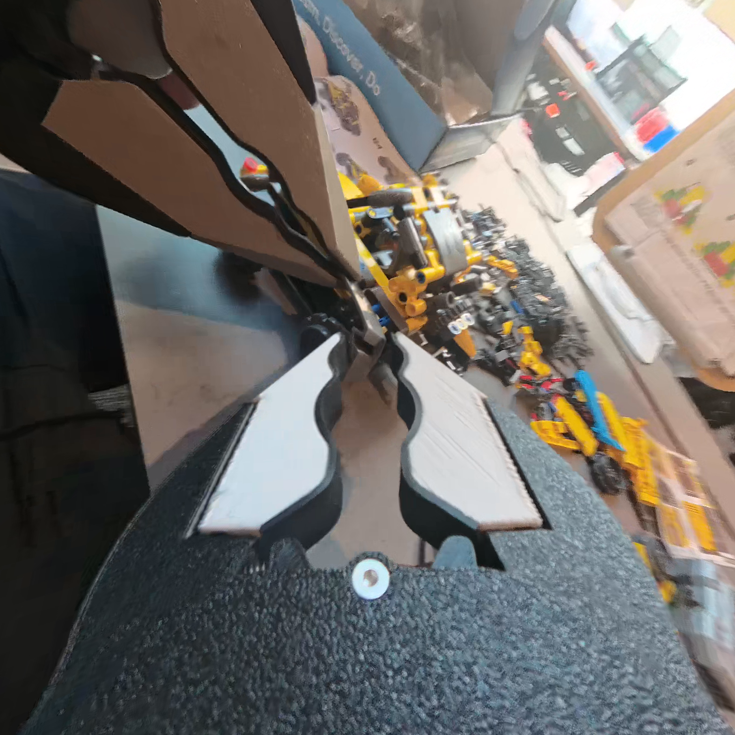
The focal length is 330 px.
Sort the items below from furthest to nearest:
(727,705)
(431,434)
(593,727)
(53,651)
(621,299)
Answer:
(621,299) → (727,705) → (53,651) → (431,434) → (593,727)

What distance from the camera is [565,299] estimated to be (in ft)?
1.402

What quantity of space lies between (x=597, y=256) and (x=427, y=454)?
2.326 feet

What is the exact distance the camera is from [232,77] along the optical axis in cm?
9.1

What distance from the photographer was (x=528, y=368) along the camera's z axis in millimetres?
321

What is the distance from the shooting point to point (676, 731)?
0.122ft

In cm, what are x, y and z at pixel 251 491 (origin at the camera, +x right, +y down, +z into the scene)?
(-2.5, 2.7, 7.0)

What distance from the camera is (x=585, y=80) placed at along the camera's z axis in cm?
161.8

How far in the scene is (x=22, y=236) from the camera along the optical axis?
0.248m

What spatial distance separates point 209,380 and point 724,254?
0.603 m

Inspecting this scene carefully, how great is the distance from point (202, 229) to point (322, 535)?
10.3 centimetres

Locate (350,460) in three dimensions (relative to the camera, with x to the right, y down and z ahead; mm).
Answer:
(-9, 54, 186)

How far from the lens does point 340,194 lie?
0.122m

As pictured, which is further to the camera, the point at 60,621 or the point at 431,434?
the point at 60,621

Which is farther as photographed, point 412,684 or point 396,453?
point 396,453

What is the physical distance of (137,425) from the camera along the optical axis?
143 mm

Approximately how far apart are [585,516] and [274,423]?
74mm
